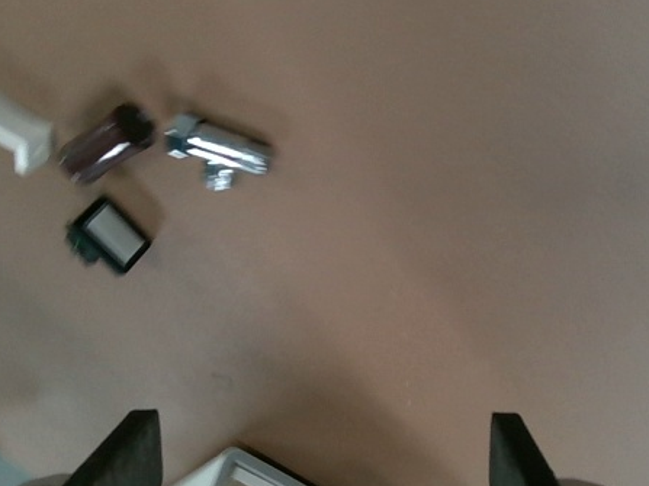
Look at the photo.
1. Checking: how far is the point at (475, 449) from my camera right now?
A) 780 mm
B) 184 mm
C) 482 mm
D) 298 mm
C)
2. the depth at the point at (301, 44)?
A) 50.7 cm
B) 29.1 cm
B)
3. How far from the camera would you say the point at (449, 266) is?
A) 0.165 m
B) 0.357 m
B)
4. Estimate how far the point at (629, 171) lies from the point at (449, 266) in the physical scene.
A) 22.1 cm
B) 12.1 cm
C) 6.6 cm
B)
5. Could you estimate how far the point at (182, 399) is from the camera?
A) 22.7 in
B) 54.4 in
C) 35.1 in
A)
